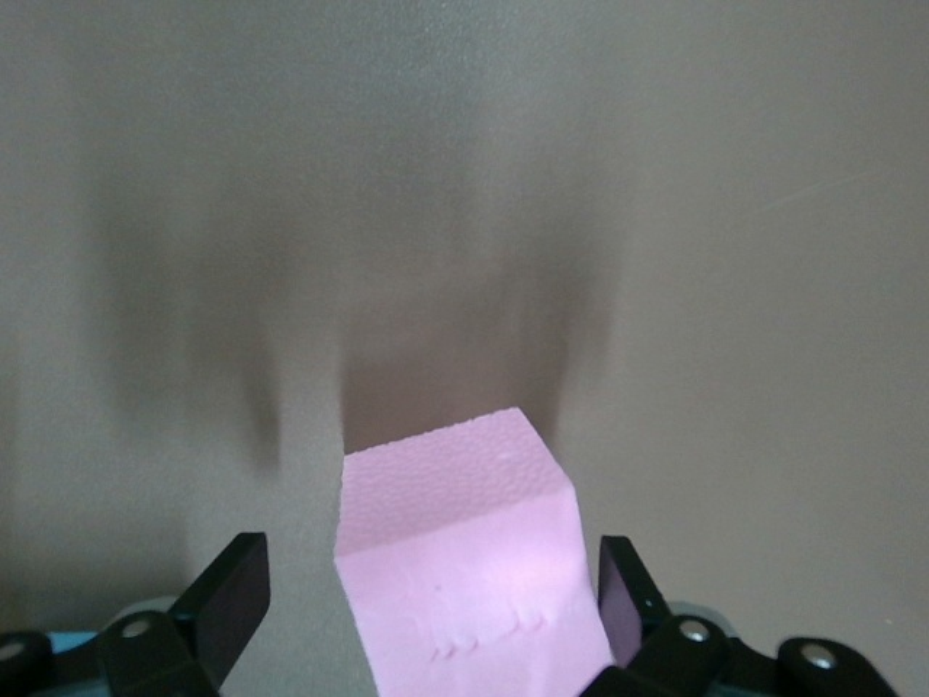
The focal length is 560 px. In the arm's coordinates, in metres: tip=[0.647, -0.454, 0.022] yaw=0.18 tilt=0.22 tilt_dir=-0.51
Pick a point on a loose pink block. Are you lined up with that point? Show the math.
Loose pink block: pixel (457, 567)
Where the gripper would land: (433, 567)
Gap right in the picture ≈ 0.002 m
Gap up in the picture ≈ 0.019 m
Picture right, in the arm's axes = (cos(yaw), sin(yaw)) = (cos(0.18), sin(0.18)) = (0.984, 0.179)
Picture up, in the arm's axes = (-sin(yaw), cos(yaw)) = (-0.179, 0.984)
Move = gap right * picture right + gap up * picture up = 0.002 * (0.984, 0.179) + 0.019 * (-0.179, 0.984) = (-0.001, 0.019) m
Goal = tip + move = (0.647, -0.454) + (-0.001, 0.019) = (0.646, -0.435) m
Length of the move = sqrt((-0.001)^2 + 0.019^2) = 0.019 m
Lined up (within 0.02 m)? 0.019 < 0.02, so yes
